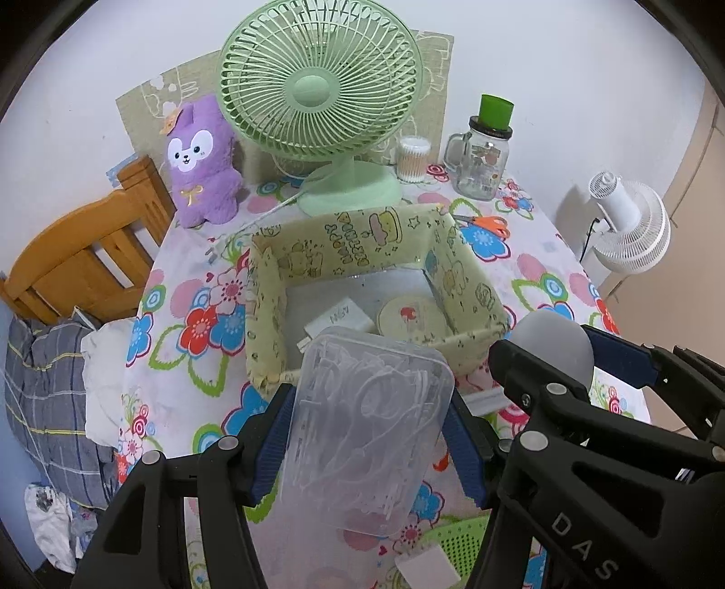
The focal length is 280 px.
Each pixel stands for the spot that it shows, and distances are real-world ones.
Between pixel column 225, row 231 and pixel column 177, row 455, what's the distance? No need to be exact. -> Looks like 0.34 m.
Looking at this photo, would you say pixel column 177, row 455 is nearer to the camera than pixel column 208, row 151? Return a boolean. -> true
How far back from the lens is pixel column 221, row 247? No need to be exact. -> It's roughly 0.36 m from the lens.
